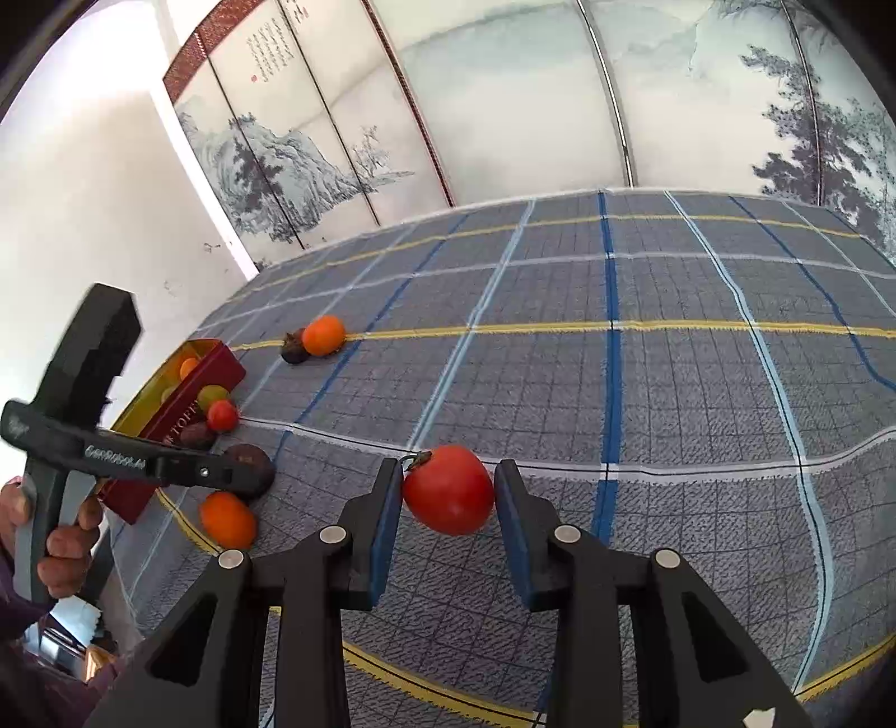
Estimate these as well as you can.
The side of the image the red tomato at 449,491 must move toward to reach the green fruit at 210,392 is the left.
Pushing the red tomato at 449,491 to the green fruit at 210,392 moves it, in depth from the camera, farther
